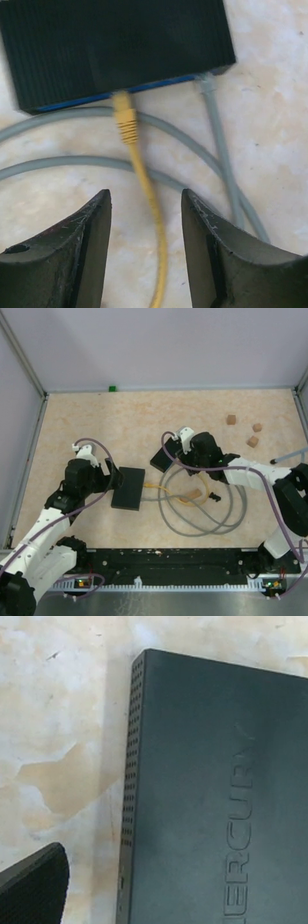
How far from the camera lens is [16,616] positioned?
0.232 m

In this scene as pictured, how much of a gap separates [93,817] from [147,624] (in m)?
0.097

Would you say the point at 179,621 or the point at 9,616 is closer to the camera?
the point at 9,616

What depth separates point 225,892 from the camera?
223 mm

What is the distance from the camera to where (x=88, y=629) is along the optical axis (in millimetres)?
241

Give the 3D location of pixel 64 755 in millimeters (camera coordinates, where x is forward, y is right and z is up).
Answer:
(233, -40, 6)

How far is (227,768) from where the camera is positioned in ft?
0.748

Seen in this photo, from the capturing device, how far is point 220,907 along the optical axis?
0.222 meters

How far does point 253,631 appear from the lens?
265 millimetres

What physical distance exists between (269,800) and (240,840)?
0.024 m

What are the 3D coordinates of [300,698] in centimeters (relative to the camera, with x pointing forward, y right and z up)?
(24.1, 7.2, 3.5)

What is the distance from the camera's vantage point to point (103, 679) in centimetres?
24.1

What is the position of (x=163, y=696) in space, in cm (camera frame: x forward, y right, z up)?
(22.2, 0.5, 3.2)

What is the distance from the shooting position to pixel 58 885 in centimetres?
14.2

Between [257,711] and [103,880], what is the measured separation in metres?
0.107

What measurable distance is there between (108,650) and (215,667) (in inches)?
2.05

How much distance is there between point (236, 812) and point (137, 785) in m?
0.048

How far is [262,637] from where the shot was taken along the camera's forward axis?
0.265 meters

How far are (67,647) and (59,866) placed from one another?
0.127 metres

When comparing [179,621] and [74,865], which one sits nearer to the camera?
[74,865]
